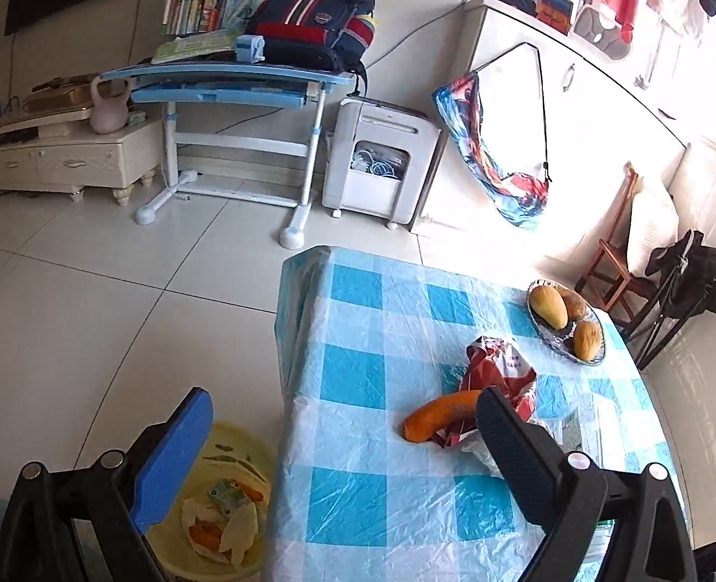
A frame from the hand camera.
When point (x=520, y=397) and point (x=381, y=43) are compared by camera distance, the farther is point (x=381, y=43).
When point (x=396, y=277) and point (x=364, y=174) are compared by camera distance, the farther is point (x=364, y=174).
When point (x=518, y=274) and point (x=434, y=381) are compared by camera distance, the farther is point (x=518, y=274).
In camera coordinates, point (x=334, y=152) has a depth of 109 centimetres.
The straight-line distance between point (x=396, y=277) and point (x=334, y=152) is 86 centimetres.
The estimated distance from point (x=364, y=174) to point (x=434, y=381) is 100 centimetres.
